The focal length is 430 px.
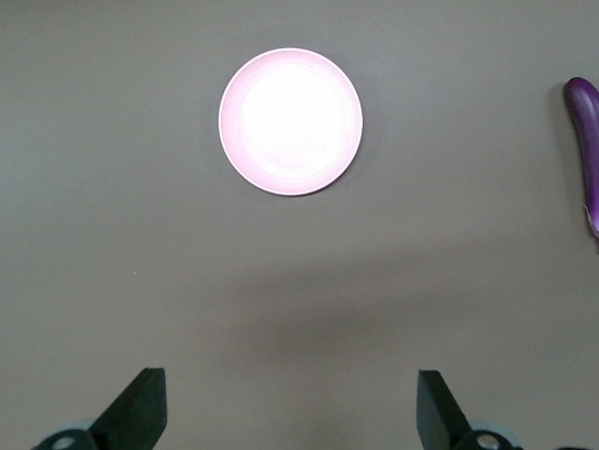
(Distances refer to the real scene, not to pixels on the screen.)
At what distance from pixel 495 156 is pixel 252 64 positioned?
14.29 inches

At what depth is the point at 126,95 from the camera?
0.618m

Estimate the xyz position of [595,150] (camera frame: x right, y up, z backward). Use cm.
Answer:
(39.3, 9.9, -54.2)

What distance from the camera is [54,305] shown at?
67.5cm

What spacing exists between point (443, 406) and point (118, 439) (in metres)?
0.092

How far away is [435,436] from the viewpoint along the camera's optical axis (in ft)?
0.413

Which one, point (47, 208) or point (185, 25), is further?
point (47, 208)

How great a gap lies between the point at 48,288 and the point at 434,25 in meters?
0.689

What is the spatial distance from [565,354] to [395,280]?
284 mm

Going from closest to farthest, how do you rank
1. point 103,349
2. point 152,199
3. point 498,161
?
1. point 498,161
2. point 152,199
3. point 103,349

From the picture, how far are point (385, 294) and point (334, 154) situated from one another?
0.718 ft

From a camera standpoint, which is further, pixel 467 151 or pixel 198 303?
pixel 198 303

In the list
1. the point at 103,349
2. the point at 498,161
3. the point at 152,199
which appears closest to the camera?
the point at 498,161

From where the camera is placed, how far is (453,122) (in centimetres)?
58.7

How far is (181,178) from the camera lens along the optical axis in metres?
0.630

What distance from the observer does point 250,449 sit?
0.685 m

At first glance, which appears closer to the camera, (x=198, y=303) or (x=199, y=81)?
(x=199, y=81)

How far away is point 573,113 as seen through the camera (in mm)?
557

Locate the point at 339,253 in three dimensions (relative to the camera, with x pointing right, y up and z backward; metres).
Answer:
(0.059, -0.042, -0.627)

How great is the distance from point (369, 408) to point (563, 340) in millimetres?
310

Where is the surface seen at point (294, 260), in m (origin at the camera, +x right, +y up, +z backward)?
(-0.008, -0.052, -0.634)

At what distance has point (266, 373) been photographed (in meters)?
0.664

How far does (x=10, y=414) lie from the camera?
709mm
